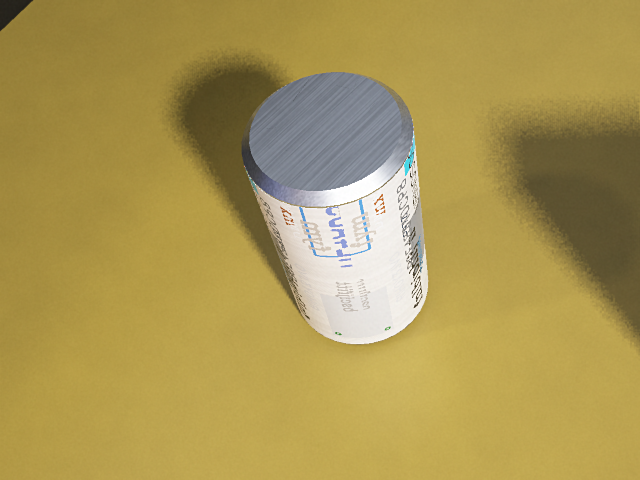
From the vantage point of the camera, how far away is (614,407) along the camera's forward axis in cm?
35.2

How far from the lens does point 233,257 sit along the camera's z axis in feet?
1.400

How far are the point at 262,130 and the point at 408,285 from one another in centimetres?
10.0

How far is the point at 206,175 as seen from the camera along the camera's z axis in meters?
0.460

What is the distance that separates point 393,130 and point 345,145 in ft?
0.061

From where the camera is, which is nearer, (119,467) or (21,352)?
(119,467)

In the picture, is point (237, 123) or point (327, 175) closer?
point (327, 175)

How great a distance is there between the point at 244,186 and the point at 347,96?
0.502 ft

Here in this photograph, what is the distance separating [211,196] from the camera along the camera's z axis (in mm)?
451

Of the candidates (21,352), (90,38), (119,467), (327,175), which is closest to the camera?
(327,175)

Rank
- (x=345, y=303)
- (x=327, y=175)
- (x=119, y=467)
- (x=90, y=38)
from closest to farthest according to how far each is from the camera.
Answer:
1. (x=327, y=175)
2. (x=345, y=303)
3. (x=119, y=467)
4. (x=90, y=38)

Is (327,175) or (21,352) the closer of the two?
(327,175)

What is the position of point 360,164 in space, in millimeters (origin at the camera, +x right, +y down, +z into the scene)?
(15, -27, 291)

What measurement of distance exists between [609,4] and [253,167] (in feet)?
0.958

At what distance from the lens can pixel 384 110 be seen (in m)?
0.303

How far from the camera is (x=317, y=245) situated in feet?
1.022

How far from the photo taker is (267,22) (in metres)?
0.522

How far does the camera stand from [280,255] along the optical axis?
0.346m

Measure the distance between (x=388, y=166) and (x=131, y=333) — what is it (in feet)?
0.610

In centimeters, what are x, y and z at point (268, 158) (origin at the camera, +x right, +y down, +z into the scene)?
(-1.9, -3.0, 30.0)

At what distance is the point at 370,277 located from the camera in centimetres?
33.3

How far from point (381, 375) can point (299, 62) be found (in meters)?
0.215

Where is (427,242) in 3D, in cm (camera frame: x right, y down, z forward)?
(5.5, 0.1, 41.3)
